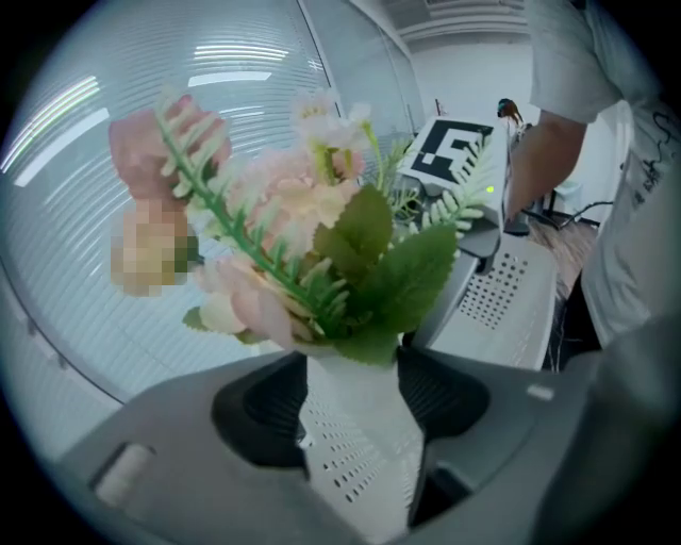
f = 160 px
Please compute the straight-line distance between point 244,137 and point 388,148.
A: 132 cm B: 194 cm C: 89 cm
C
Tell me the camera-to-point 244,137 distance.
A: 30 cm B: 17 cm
A
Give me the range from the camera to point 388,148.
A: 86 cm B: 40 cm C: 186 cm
A
